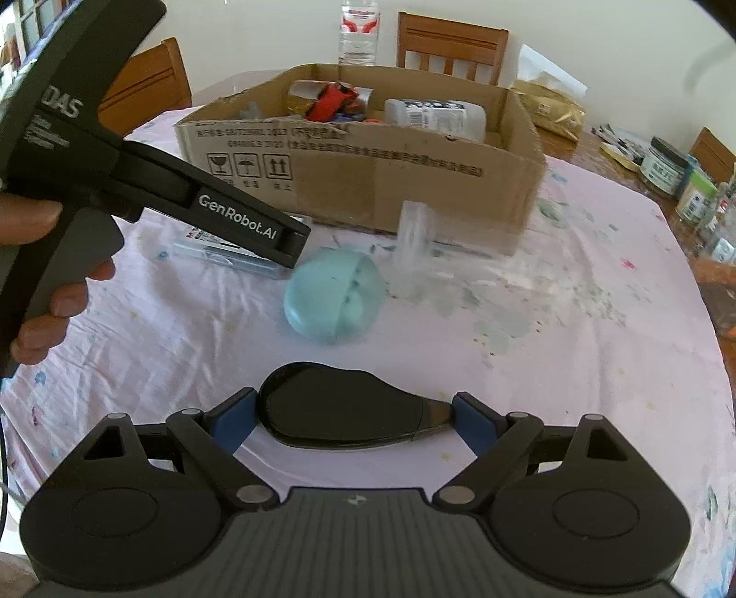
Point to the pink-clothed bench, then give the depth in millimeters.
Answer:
(575, 350), 177 millimeters

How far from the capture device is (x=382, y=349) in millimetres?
177

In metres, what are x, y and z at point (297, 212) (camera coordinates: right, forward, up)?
(-0.042, 0.235, 0.074)

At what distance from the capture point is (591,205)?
283 millimetres

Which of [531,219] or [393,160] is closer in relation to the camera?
[393,160]

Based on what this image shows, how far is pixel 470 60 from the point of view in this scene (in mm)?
906

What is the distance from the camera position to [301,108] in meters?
0.320

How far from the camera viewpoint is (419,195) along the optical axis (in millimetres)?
196

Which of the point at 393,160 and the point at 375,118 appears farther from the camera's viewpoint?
the point at 375,118

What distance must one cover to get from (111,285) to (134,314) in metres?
0.045

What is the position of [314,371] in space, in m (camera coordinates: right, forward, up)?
(-0.019, 0.151, -0.025)

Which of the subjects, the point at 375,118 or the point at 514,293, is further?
the point at 375,118

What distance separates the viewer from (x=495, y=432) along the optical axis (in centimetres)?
10.0

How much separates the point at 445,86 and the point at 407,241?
0.969 ft

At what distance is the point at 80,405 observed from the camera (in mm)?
145

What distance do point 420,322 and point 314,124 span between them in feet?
0.430

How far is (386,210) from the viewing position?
0.212m

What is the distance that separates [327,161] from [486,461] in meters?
0.187
